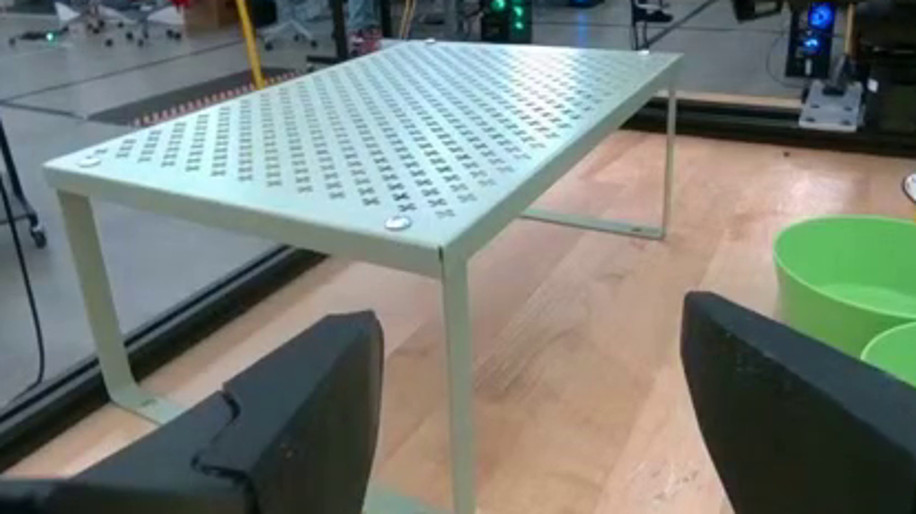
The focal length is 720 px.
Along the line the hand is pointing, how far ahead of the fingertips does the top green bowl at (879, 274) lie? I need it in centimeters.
29.7 cm
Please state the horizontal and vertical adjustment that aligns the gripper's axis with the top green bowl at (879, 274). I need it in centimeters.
right: 24.6 cm, down: 14.0 cm
